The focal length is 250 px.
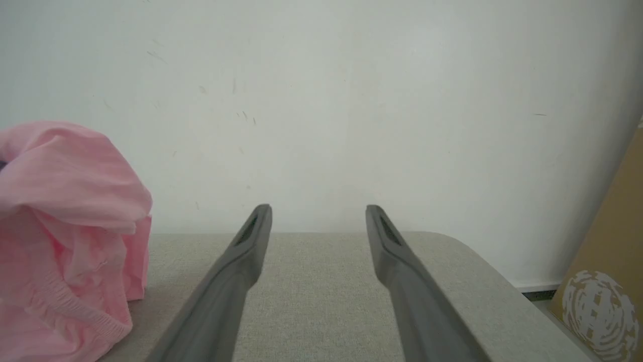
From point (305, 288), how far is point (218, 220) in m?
0.362

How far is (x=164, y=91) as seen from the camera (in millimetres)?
491

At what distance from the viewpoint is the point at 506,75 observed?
1.691 feet

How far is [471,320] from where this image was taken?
0.942 ft

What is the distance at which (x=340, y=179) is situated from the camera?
22.78 inches

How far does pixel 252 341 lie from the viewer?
0.246 meters

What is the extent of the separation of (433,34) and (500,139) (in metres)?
0.286

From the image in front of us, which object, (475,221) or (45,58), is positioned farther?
(475,221)

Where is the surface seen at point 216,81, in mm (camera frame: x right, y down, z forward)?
(-206, -197, 490)

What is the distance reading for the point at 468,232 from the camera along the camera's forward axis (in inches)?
25.76

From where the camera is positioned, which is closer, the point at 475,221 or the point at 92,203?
the point at 92,203

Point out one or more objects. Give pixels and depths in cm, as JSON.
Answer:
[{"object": "gathered waistband", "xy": [75, 306], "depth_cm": 18.7}]

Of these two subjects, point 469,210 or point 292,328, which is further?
point 469,210

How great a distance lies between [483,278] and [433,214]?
26.9 centimetres

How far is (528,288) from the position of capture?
0.742 m

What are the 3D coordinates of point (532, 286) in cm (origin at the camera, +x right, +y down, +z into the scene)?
(65.8, 32.9, 74.2)

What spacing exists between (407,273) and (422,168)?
1.818ft

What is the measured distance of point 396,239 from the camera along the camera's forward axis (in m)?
0.088
